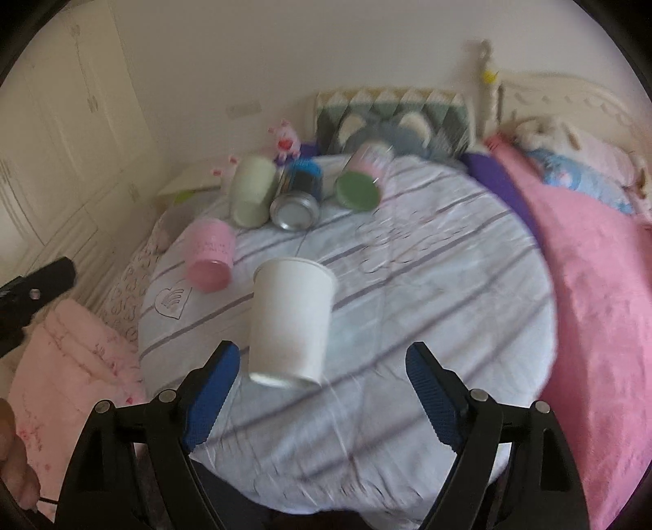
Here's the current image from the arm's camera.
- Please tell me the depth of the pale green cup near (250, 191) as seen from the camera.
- 328 millimetres
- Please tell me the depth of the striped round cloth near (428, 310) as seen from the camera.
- 218 millimetres
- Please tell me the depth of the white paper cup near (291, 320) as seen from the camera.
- 177 millimetres
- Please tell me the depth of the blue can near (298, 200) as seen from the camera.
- 297 millimetres
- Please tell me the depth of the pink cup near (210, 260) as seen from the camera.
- 256 millimetres
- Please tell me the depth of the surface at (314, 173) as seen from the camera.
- 346 millimetres
